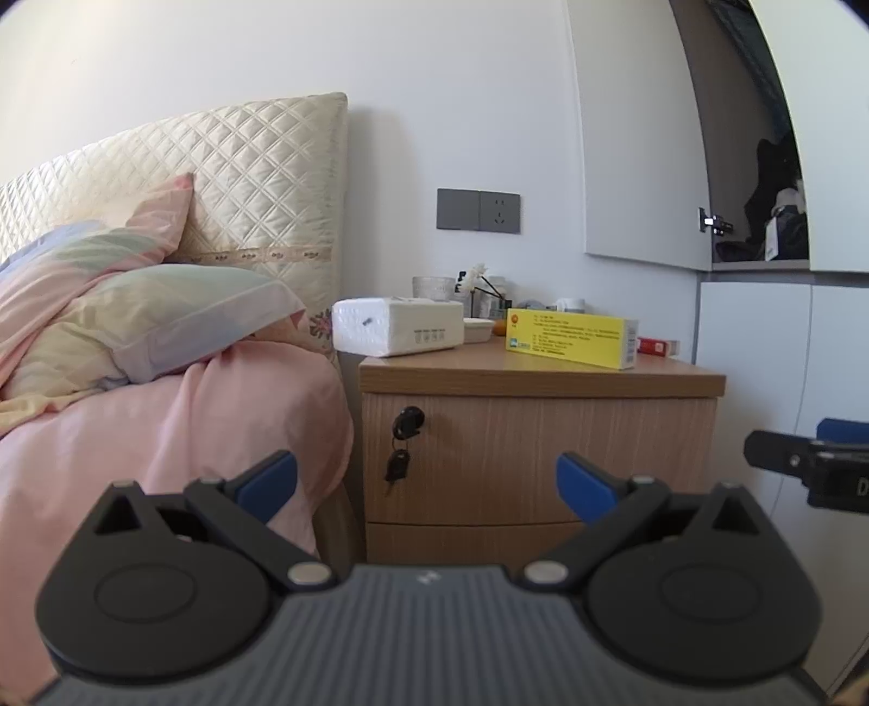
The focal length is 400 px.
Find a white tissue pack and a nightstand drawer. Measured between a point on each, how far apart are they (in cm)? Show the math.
White tissue pack: at (366, 327), depth ≈ 41.1 cm
Nightstand drawer: at (484, 456), depth ≈ 38.4 cm
Offset in the image plane ≈ 17.5 cm
Depth offset = 41.1 − 38.4 = 2.7 cm
Distance = √(offset in the image plane² + depth offset²) = √(17.5² + 2.7²) = 17.7 cm
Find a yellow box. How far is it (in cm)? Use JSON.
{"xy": [590, 339], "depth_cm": 40.1}
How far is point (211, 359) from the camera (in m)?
0.383
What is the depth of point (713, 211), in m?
0.751
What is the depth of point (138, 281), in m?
0.325
